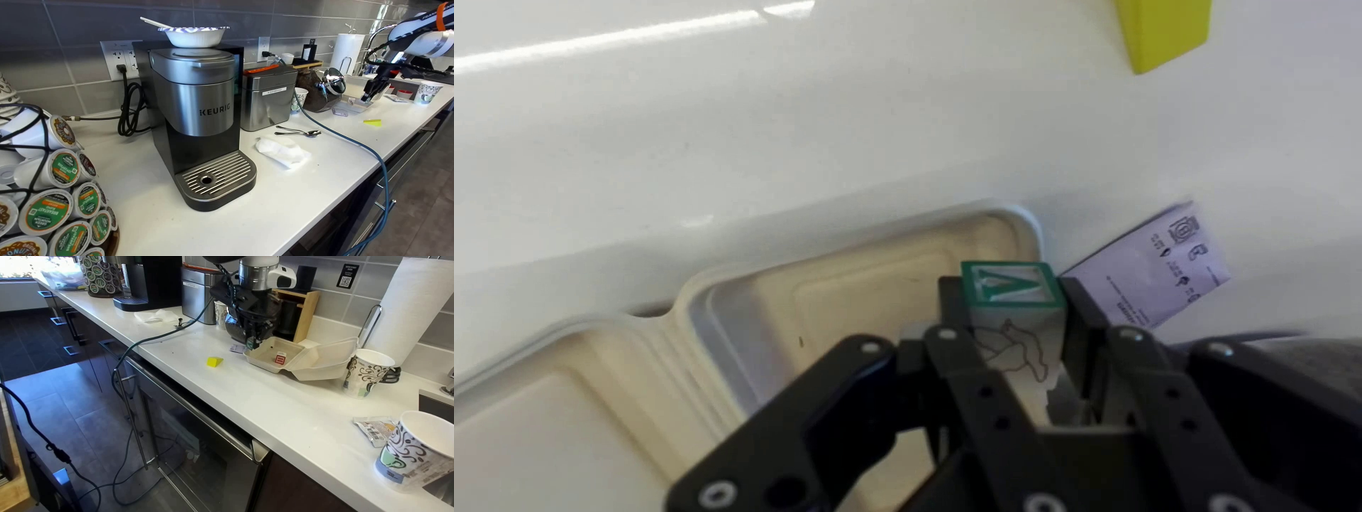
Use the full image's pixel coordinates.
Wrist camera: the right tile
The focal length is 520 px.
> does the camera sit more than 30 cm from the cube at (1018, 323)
nope
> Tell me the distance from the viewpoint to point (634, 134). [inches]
7.5 in
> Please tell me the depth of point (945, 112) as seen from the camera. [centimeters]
19.8 cm
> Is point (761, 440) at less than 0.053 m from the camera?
nope
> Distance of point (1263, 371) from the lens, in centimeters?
11.0 cm
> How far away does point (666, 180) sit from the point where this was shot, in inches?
7.9 in
